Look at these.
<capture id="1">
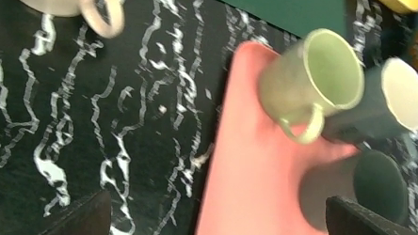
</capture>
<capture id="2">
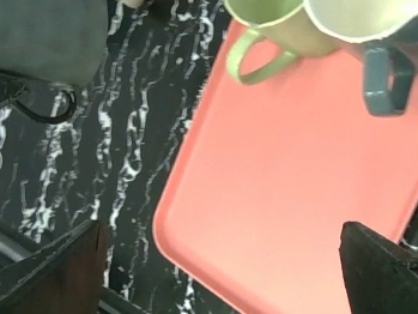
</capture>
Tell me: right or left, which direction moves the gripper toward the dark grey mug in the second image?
left
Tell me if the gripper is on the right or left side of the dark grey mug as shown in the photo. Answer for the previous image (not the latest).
left
